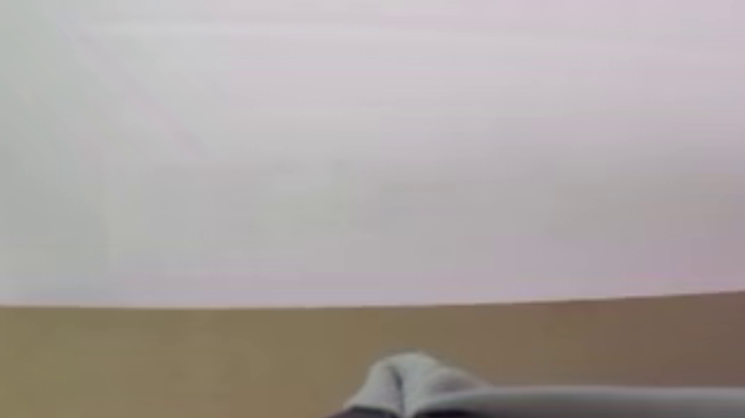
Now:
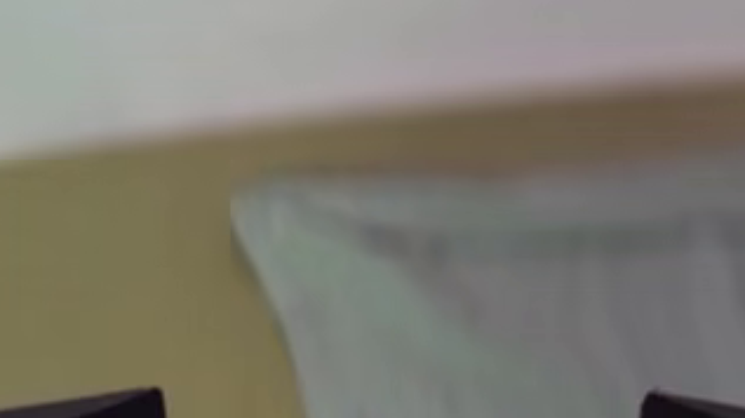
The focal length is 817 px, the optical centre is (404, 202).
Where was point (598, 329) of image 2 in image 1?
out of view
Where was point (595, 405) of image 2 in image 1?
out of view
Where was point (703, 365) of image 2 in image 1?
out of view
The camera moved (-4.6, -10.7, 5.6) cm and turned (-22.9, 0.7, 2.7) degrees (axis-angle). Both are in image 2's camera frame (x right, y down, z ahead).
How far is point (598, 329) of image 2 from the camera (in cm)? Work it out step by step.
In image 1: out of view, so can't triangulate
Estimated depth ≈ 48.1 cm
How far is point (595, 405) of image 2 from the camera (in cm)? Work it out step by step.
In image 1: out of view, so can't triangulate
Estimated depth ≈ 45.0 cm
